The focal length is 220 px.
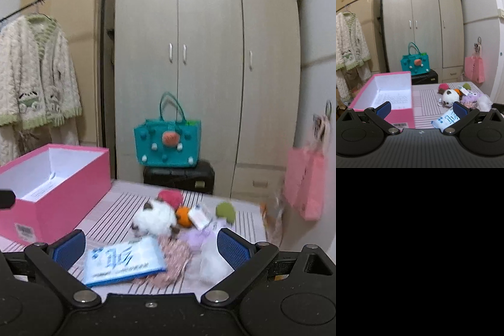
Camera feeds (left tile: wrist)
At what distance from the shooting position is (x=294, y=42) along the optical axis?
0.953 metres

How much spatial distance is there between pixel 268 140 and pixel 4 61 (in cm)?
141.9

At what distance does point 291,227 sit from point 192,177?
60.9cm

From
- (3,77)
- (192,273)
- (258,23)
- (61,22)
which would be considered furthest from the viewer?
(61,22)

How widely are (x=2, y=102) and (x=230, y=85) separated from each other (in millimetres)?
1125

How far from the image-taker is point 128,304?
5.6 cm

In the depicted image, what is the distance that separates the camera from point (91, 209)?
17.98 inches

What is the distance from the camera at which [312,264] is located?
81 millimetres

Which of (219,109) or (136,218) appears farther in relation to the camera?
(219,109)

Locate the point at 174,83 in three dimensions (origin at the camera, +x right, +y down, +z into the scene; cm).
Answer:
(4.2, -44.3, 110.9)

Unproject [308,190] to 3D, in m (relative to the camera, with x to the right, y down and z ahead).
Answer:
(0.573, 0.082, 0.773)

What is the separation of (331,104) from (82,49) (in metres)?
1.362

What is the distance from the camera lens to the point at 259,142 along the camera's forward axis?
1.175 meters

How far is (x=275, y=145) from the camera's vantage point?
1171 mm

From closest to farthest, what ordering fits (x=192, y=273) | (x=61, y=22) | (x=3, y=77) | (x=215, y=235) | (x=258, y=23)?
(x=192, y=273) → (x=215, y=235) → (x=3, y=77) → (x=258, y=23) → (x=61, y=22)

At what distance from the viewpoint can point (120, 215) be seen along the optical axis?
46.5 centimetres

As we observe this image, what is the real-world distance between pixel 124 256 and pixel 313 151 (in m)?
0.921

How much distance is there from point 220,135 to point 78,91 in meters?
0.899

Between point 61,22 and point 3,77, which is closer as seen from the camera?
point 3,77

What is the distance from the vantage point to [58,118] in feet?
3.680

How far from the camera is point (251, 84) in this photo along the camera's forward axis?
1073mm

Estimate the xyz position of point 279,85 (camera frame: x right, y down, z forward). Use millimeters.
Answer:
(616, -453, 1053)

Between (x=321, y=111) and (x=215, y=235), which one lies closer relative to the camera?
(x=215, y=235)
